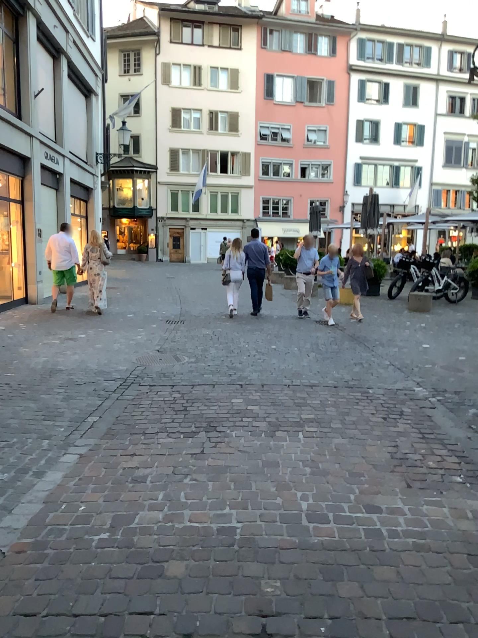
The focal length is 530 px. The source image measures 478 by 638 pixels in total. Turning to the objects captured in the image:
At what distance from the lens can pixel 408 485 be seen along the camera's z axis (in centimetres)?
298

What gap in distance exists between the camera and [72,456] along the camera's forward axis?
11.3ft

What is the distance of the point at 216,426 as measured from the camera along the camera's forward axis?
4.03 meters

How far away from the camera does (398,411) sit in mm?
4418

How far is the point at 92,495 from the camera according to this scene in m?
2.88

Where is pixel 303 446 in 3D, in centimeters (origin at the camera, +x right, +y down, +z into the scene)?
(45, 92, 359)

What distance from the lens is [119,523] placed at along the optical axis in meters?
2.58

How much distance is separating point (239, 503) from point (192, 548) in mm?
466

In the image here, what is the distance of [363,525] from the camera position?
2533 millimetres

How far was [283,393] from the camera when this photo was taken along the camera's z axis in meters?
4.87

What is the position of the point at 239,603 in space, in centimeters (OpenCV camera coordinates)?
(0, 110, 198)

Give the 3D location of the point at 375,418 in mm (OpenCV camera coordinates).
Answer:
(1108, 856, 4219)

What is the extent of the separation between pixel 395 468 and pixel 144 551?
5.40ft

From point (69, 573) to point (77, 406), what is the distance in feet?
7.92

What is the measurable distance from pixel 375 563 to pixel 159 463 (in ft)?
5.02

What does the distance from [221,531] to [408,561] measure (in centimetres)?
84

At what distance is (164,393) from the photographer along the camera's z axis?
491cm
